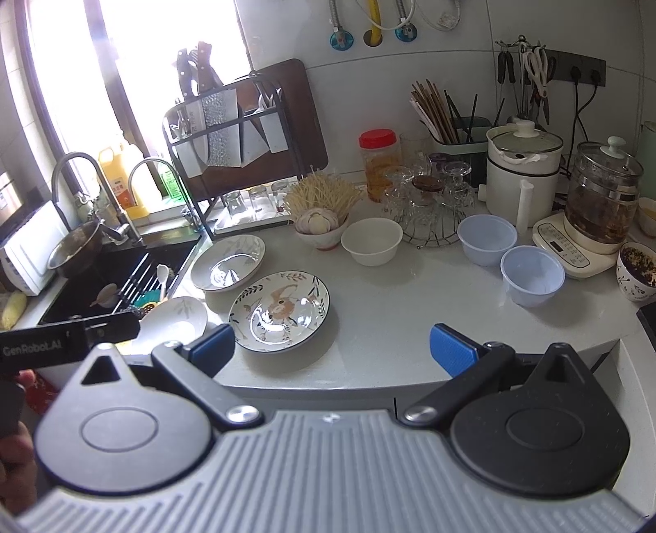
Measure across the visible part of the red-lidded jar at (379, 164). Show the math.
Actual size ≈ 8.9 cm
Opposite edges: (364, 167), (400, 161)
Size in the image = √((400 − 364)² + (167 − 161)²) = 36 px
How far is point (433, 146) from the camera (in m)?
0.67
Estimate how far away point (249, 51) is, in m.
0.62
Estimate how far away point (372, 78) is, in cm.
65.3
